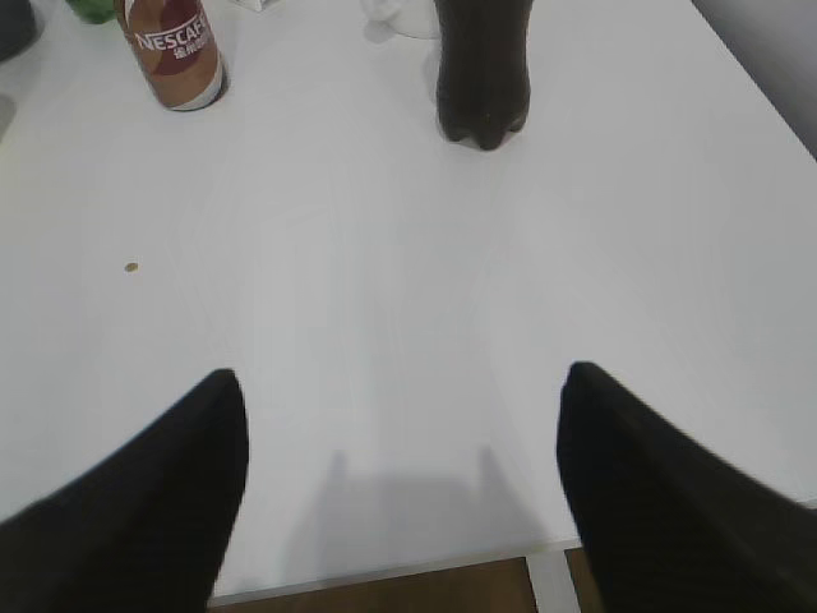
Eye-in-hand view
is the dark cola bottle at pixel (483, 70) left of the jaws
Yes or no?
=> no
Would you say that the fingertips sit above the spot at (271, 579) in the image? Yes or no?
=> yes
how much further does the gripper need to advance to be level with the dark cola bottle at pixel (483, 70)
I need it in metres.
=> 0.229
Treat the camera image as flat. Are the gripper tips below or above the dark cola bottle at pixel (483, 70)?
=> below
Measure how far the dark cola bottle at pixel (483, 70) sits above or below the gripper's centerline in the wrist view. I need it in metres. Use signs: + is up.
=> 0.040
